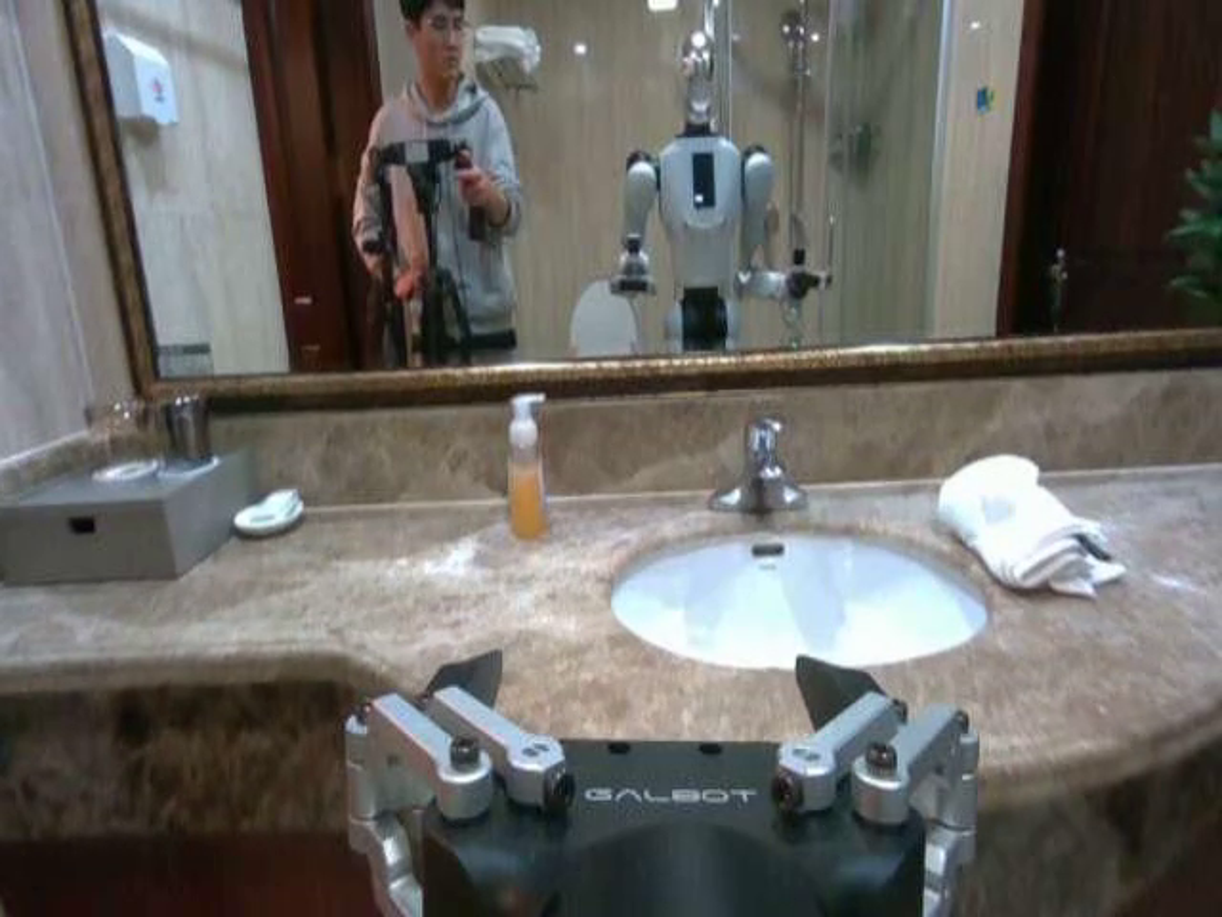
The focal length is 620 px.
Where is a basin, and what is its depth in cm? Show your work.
Location: (797, 598)
Opposite edges: (611, 608), (976, 594)
Span in pixels = √((976 − 611)² + (608 − 594)²) = 365 px
True span ≈ 35.6 cm
Depth = focal length × true span ÷ span in pixels = 620 × 35.6 ÷ 365 = 60.5 cm
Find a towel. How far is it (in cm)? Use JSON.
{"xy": [1020, 522], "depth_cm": 61.3}
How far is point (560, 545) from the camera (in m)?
0.729
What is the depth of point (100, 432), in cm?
88.1
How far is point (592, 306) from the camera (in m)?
1.818
